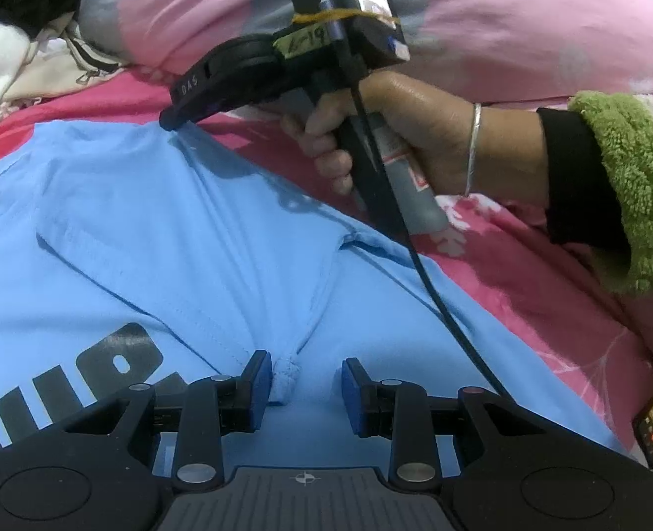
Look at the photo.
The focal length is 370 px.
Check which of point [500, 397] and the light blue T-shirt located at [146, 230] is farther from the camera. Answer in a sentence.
Of point [500, 397] and the light blue T-shirt located at [146, 230], the more distant from the viewpoint is the light blue T-shirt located at [146, 230].
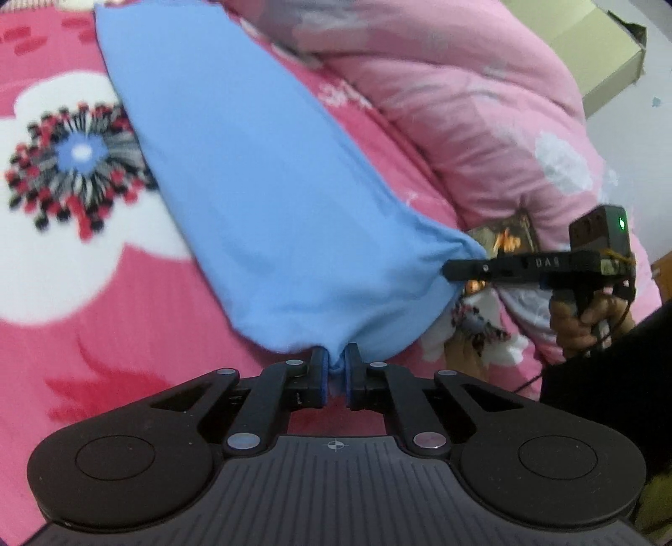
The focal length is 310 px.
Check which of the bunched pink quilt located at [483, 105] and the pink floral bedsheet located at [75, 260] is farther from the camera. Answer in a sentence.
Of the bunched pink quilt located at [483, 105] and the pink floral bedsheet located at [75, 260], the more distant from the viewpoint is the bunched pink quilt.
